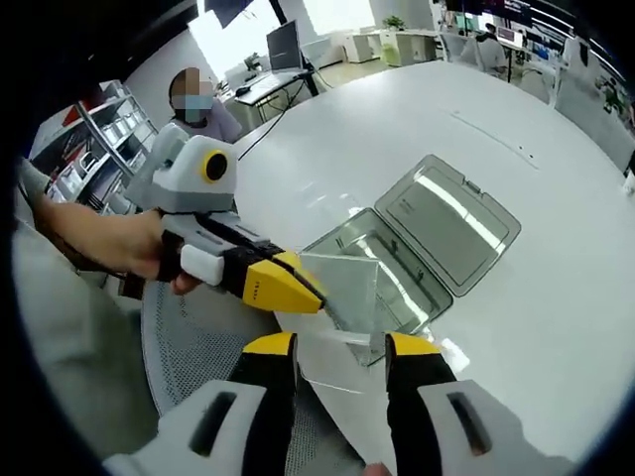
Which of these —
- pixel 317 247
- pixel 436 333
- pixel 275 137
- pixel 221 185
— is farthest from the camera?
pixel 275 137

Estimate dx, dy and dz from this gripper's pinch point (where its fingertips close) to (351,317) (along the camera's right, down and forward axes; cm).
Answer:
(0.0, -0.7, 0.0)

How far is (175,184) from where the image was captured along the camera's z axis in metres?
0.114

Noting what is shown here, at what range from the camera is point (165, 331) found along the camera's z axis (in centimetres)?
16.9

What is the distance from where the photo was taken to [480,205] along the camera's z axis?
0.209m

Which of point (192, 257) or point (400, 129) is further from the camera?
point (400, 129)

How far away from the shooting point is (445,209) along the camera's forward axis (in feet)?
0.770

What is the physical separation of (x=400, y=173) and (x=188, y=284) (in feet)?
1.174

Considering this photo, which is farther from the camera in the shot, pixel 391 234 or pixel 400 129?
pixel 400 129

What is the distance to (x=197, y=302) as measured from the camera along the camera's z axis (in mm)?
233

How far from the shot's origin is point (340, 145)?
1.453 ft

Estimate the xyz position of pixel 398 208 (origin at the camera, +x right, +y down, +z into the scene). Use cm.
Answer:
(8.5, -4.4, 26.8)

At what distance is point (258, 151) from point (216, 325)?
50.1 centimetres

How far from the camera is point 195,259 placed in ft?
0.362

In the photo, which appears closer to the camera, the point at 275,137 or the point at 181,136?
the point at 181,136

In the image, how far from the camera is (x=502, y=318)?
0.190 m

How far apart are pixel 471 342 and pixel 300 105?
851 millimetres

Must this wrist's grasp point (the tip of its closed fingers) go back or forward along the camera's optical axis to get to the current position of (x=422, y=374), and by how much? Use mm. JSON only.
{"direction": "back", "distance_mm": 65}

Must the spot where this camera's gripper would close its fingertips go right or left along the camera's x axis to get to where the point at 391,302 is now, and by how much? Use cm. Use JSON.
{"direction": "right", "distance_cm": 6.0}

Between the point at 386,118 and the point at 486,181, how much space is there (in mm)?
305

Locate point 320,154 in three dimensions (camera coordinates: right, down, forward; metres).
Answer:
(-0.031, -0.199, 0.445)

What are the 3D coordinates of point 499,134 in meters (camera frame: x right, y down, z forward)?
(0.403, -0.264, 0.341)

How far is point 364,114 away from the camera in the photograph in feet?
1.633

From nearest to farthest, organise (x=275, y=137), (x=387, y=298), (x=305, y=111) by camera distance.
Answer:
1. (x=387, y=298)
2. (x=275, y=137)
3. (x=305, y=111)

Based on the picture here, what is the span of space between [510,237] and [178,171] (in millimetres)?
323

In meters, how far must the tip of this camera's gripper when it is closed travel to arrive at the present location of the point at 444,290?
0.127

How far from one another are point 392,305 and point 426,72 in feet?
3.123
